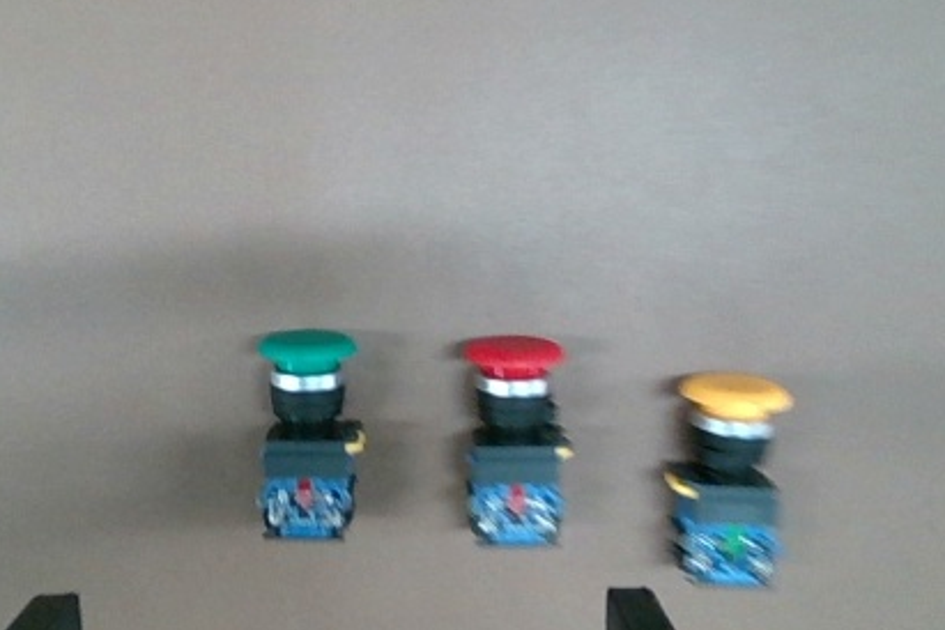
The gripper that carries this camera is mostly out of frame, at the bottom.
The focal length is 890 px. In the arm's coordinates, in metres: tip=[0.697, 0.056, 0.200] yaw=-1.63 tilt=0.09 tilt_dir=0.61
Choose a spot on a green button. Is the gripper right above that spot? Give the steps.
Green button: at (311, 447)
Spot straight below the gripper: (398, 405)
Error right in the picture ≈ -0.032 m
Error up in the picture ≈ -0.010 m
Picture right, in the arm's axes = (cos(yaw), sin(yaw)) = (cos(-1.63), sin(-1.63)) = (-0.059, -0.998)
Picture up, in the arm's axes = (-sin(yaw), cos(yaw)) = (0.998, -0.059)
Move = error right * picture right + error up * picture up = -0.032 * (-0.059, -0.998) + (-0.010) * (0.998, -0.059) = (-0.008, 0.033) m
Target = tip + move = (0.697, 0.056) + (-0.008, 0.033) = (0.689, 0.089) m
Length of the move = sqrt((-0.008)^2 + 0.033^2) = 0.034 m
Lined up (within 0.02 m)? 0.034 >= 0.02, so no
